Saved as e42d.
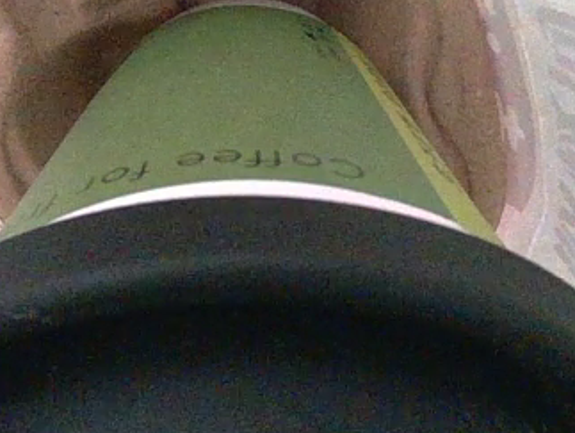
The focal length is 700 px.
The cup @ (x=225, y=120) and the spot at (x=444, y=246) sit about 3.1 centimeters from each other.
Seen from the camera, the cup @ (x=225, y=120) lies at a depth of 7.9 centimeters.
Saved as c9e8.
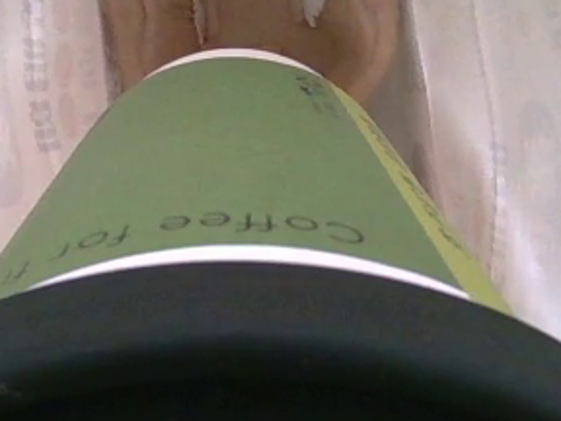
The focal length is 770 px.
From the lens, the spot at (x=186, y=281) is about 5.6 centimeters away.
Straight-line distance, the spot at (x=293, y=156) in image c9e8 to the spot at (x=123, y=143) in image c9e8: 2.4 centimeters.
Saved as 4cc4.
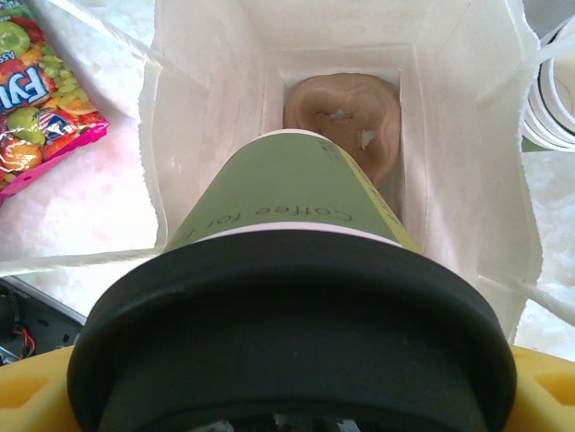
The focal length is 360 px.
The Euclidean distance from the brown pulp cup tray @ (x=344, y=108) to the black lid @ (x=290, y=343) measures 34.7 centimeters.
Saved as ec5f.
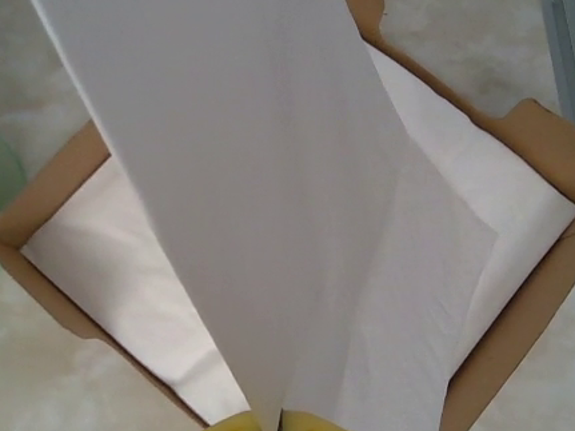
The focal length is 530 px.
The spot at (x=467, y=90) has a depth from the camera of 31.2 centimeters.
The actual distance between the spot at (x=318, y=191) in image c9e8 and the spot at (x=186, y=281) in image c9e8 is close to 2.7 centimeters.
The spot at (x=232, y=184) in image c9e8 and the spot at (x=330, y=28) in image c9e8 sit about 22.3 centimeters from each other.
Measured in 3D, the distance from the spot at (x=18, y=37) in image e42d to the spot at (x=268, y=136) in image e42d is 7.5 centimeters.
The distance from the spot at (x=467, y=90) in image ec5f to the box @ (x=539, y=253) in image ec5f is 10.5 centimeters.
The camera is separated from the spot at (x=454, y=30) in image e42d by 13.5 centimeters.
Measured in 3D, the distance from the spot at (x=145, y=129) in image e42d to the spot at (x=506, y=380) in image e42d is 4.7 centimeters.
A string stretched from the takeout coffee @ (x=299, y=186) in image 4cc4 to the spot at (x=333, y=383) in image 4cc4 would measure 4.9 centimeters.
